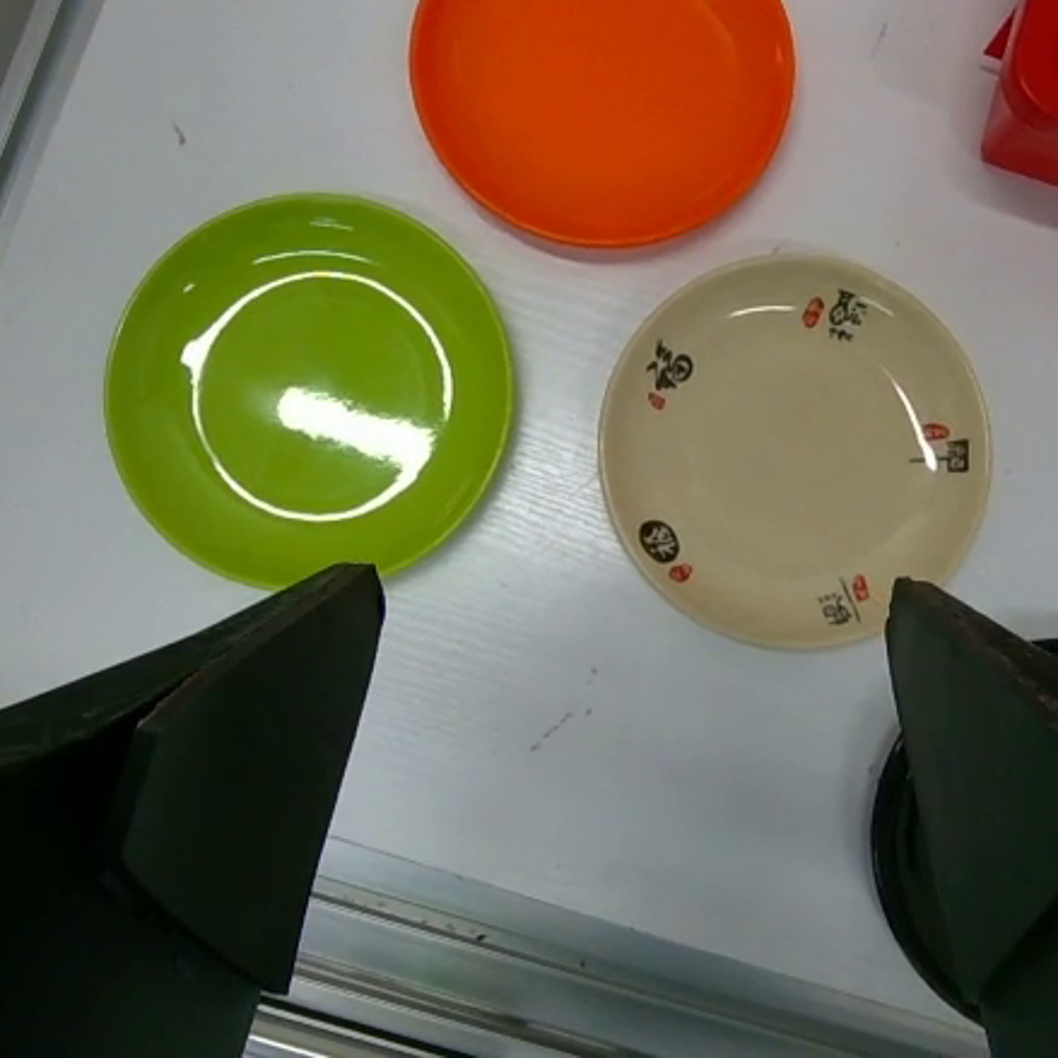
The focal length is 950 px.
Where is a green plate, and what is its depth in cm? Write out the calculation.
Position in the image: (309, 394)
Edge pixels: (108, 415), (509, 361)
Span in pixels = √((509 − 108)² + (415 − 361)²) = 405 px
Real span ≈ 14.7 cm
Depth = focal length × real span / span in pixels = 950 × 14.7 / 405 = 34.5 cm
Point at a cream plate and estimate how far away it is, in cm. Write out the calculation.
Position in the image: (796, 454)
Edge pixels: (795, 256), (795, 647)
Span in pixels = 647 − 256 = 391 px
Real span ≈ 15.0 cm
Depth = focal length × real span / span in pixels = 950 × 15.0 / 391 = 36.4 cm
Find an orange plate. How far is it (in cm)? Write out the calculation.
Position in the image: (603, 44)
Edge pixels: (410, 74), (791, 74)
Span in pixels = 791 − 410 = 381 px
Real span ≈ 14.8 cm
Depth = focal length × real span / span in pixels = 950 × 14.8 / 381 = 36.9 cm
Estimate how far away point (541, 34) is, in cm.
37.5
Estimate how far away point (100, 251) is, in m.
0.365
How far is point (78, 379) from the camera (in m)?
0.361
